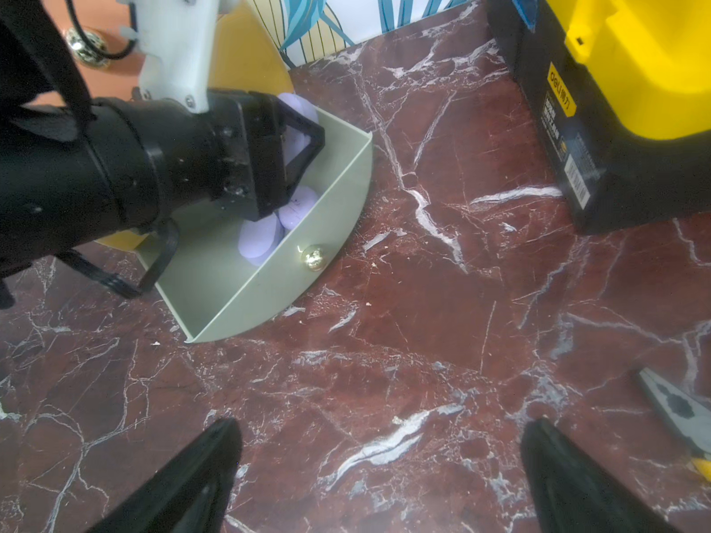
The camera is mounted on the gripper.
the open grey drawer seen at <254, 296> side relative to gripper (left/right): left
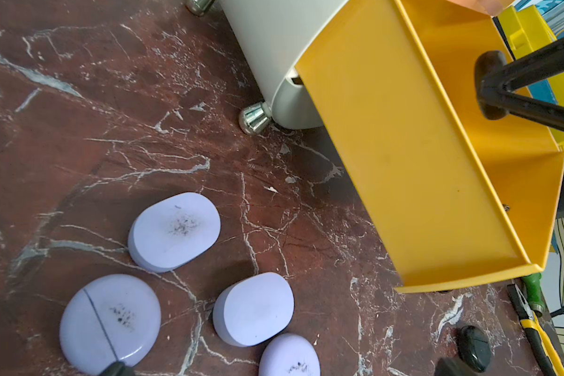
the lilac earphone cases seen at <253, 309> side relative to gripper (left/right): left
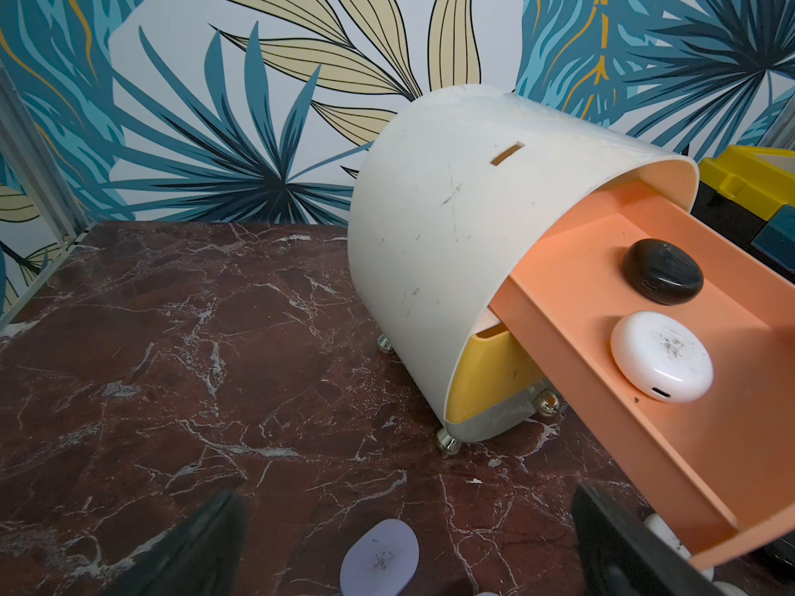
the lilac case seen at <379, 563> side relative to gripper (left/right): left
